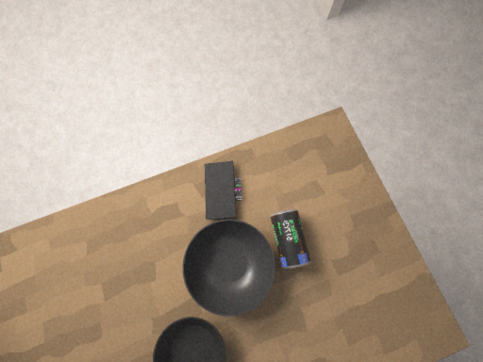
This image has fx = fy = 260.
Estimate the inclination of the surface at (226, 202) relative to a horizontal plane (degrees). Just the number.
9
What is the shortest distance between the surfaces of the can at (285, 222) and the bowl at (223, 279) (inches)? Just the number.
0.9
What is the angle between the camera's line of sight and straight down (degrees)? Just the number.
14
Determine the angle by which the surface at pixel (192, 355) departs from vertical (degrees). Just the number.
90
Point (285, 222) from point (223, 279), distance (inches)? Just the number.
7.8
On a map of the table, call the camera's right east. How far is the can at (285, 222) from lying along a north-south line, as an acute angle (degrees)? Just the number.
11
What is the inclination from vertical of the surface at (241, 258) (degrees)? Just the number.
90
